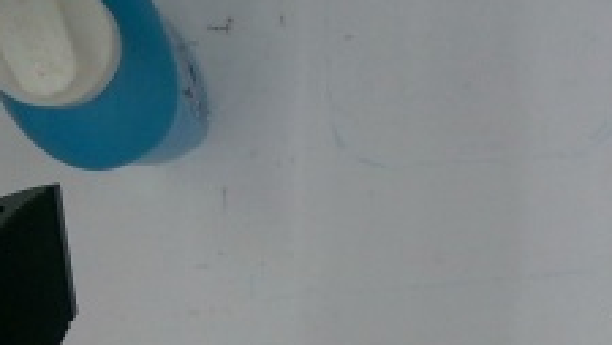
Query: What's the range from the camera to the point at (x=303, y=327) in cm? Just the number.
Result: 34
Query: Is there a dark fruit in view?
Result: no
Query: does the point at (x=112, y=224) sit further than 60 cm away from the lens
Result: no
